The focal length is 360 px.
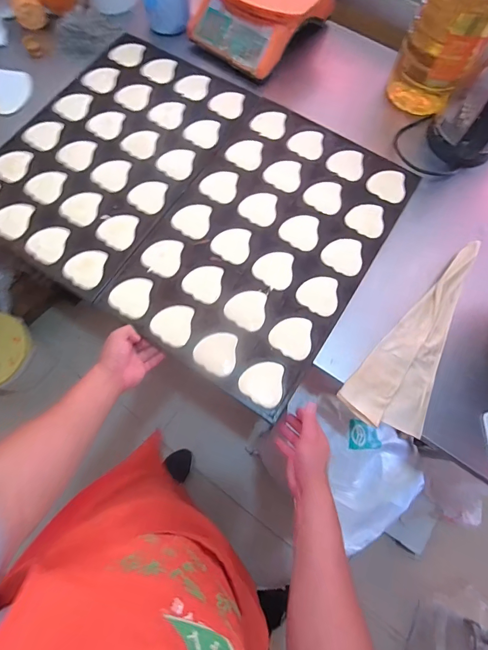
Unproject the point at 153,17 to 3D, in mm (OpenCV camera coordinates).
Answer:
(-220, -743, 839)

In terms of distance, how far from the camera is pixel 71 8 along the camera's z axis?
2.932 ft

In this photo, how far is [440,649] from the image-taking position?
3.374 feet

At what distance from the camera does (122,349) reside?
57.7 cm

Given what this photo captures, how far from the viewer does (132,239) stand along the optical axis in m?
0.688

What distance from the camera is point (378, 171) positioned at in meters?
0.732

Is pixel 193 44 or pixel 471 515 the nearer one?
pixel 193 44

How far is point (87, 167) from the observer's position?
2.369 feet

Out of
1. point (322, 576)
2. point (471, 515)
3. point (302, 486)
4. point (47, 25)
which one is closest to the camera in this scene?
point (322, 576)

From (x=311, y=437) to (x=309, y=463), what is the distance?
0.036 metres

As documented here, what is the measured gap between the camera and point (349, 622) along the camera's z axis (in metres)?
0.390

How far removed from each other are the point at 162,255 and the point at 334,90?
1.975 feet

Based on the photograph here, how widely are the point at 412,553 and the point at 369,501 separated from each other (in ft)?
2.141

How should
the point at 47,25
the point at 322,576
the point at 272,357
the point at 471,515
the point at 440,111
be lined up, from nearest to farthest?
the point at 322,576, the point at 272,357, the point at 440,111, the point at 47,25, the point at 471,515

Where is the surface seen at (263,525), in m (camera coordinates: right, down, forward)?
(0.066, 0.688, 1.267)

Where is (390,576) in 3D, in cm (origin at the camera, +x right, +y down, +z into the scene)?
(49.4, 85.1, 126.0)

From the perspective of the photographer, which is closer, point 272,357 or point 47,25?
point 272,357

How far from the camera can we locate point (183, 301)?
2.165ft

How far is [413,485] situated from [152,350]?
2.274ft

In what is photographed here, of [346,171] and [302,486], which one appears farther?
[346,171]

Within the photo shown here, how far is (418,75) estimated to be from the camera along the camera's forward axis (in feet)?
2.456

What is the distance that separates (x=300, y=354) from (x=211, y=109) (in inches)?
22.59

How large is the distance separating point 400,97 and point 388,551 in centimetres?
141.0
